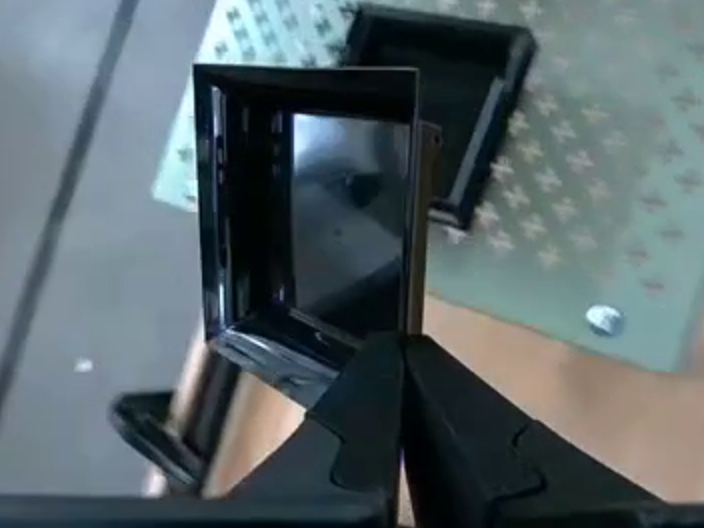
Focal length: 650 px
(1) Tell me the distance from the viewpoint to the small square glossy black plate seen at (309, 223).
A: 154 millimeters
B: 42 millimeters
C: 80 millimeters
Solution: A
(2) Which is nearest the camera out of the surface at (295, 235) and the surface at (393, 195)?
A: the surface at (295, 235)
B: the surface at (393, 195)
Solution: B
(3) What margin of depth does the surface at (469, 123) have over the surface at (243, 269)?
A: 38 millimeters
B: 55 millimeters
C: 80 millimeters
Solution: B
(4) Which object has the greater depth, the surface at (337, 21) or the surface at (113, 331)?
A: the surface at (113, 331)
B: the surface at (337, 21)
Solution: A
